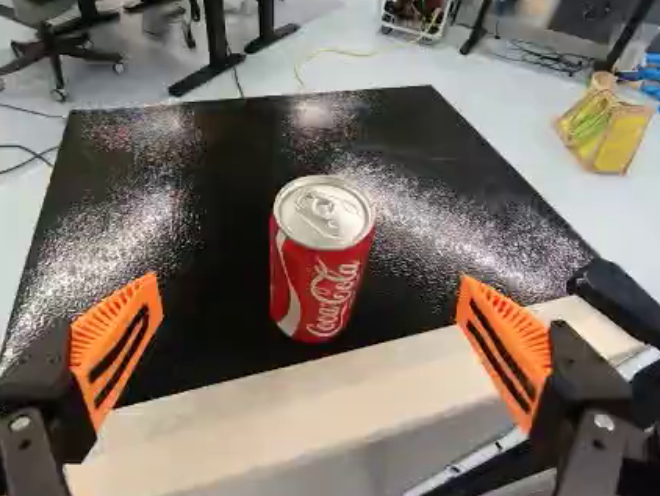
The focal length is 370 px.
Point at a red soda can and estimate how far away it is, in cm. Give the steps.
Position in the image: (322, 258)
Edges: (269, 259), (368, 259)
Apparent span = 368 - 269 = 99 px
Real span ≈ 5.6 cm
Depth = focal length * real span / apparent span = 370 * 5.6 / 99 = 20.9 cm
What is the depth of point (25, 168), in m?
1.44
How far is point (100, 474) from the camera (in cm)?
19.9
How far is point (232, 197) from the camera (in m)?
0.35
